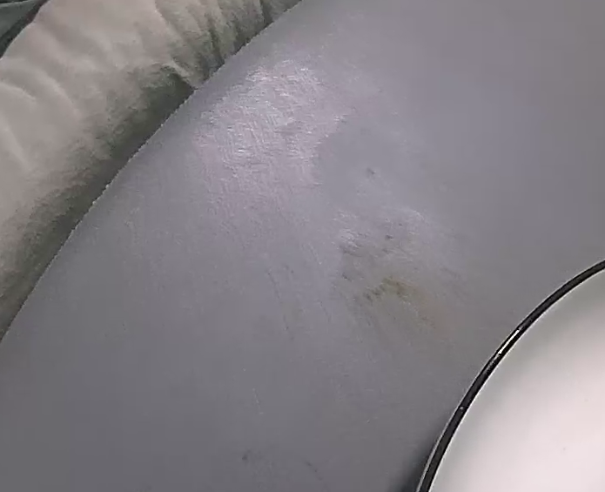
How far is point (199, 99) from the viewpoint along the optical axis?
15.6 centimetres

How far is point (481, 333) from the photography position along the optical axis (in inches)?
5.49

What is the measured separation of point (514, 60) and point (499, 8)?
25 millimetres

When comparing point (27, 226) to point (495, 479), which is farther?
point (27, 226)

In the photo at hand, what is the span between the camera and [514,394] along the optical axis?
0.364 feet

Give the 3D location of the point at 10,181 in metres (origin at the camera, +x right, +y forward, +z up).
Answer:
(-0.264, 0.432, 0.073)

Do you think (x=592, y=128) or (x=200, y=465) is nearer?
(x=200, y=465)

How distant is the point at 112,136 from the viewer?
0.482 m

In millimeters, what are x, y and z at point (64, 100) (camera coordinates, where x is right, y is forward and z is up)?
(-223, 451, 144)

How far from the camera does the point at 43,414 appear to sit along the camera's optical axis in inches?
5.15

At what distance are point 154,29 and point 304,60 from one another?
384mm

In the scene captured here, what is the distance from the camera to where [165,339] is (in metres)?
0.137

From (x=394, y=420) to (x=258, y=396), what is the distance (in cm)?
3.6

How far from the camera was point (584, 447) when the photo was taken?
0.118m

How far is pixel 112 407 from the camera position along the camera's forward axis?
5.19 inches

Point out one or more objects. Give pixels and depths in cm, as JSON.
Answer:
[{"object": "grey table", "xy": [278, 219], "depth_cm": 14.7}, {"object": "faint brown stain", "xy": [391, 271], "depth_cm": 14.4}]

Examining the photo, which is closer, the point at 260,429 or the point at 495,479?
the point at 495,479
